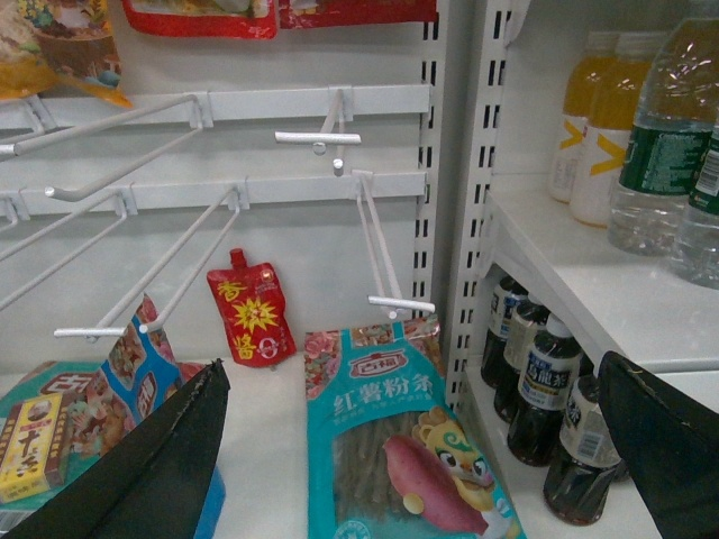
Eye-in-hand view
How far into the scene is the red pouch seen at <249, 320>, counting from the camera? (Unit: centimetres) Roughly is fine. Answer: Approximately 63 centimetres
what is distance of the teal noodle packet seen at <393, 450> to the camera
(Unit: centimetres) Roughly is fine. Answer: Approximately 47 centimetres
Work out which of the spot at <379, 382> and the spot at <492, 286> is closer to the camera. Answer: The spot at <379, 382>
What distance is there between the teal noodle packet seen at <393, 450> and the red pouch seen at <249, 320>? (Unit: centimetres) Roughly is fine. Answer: Approximately 28 centimetres
